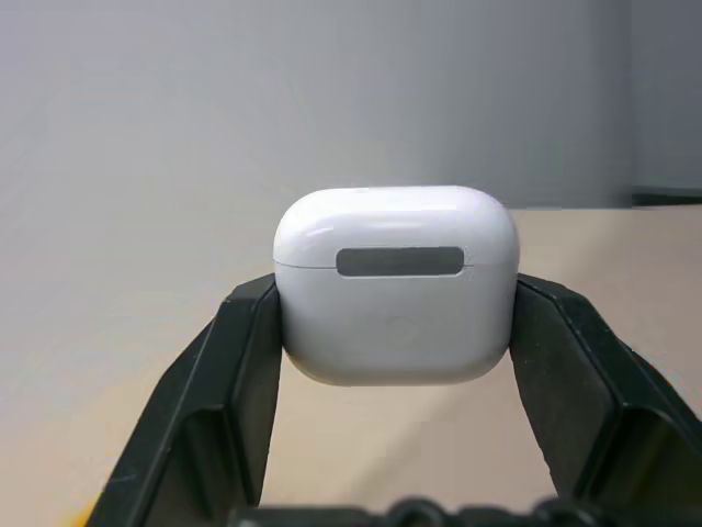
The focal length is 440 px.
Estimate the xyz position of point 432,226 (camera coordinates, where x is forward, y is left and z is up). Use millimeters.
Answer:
(82, -15, 7)

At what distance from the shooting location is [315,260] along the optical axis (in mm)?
82

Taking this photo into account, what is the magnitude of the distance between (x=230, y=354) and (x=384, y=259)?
0.109 ft

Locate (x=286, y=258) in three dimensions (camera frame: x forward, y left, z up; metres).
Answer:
(0.084, 0.013, 0.001)

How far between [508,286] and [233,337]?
0.053m

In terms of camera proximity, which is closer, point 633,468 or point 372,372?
point 633,468

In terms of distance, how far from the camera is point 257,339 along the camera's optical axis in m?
0.074

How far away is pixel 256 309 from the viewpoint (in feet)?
0.258

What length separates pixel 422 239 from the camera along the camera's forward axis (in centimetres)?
8.2

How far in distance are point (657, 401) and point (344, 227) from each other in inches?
2.22

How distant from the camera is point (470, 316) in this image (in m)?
0.085

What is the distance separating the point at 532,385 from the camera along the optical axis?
0.268ft

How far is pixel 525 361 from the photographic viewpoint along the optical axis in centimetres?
8.5

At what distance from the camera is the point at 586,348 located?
66mm

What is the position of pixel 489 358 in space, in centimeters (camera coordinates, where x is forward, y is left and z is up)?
(8.8, -2.8, -1.9)

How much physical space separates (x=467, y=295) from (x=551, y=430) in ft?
0.090

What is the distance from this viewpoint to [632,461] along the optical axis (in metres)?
0.062

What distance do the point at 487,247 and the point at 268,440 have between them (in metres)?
0.054

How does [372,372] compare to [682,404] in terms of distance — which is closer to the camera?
[682,404]
